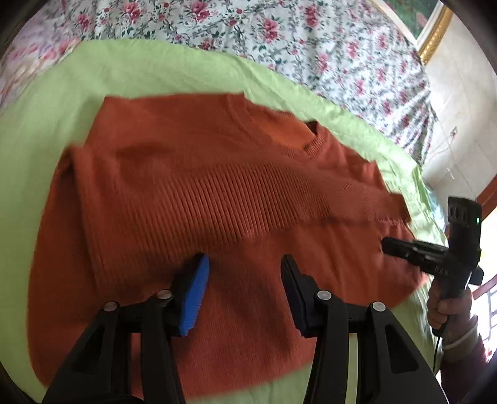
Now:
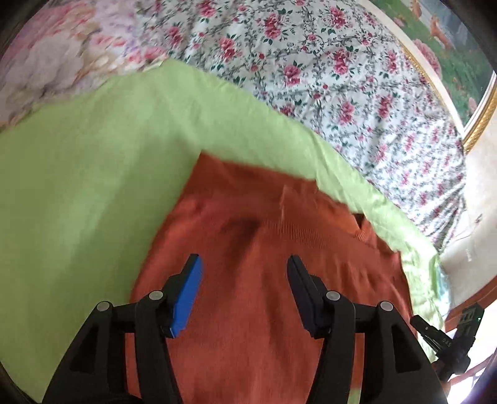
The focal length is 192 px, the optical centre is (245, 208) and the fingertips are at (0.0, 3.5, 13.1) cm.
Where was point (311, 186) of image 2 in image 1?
[240, 99]
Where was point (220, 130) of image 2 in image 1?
[132, 78]
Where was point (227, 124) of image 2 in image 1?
[139, 71]
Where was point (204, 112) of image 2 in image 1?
[115, 68]
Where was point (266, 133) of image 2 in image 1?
[182, 67]
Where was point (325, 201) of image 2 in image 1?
[261, 111]
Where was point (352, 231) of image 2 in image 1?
[305, 139]
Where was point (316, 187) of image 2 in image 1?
[246, 98]
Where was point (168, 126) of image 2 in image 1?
[80, 92]
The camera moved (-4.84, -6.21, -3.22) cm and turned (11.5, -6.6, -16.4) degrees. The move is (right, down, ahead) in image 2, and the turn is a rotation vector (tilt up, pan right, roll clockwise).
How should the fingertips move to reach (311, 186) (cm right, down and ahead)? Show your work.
Same point in image 1: (240, 99)
Lens distortion: too large to triangulate
Depth by eye ≈ 29.1 cm
Right of the camera ≈ 10.5 cm
Down from the camera ≈ -3.5 cm
Offset = (right, down, depth) − fingertips = (10.5, -3.5, 29.1) − (0.0, 3.5, 13.1) = (10.5, -7.0, 16.0) cm
Between the fingers? no
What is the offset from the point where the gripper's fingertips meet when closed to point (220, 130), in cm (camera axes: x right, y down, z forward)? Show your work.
Same point in image 1: (132, 78)
Lens distortion: too large to triangulate
Depth by eye ≈ 28.3 cm
Right of the camera ≈ -3.8 cm
Down from the camera ≈ -12.4 cm
Offset = (right, down, depth) − fingertips = (-3.8, -12.4, 28.3) − (0.0, 3.5, 13.1) = (-3.8, -15.9, 15.2) cm
Between the fingers? no
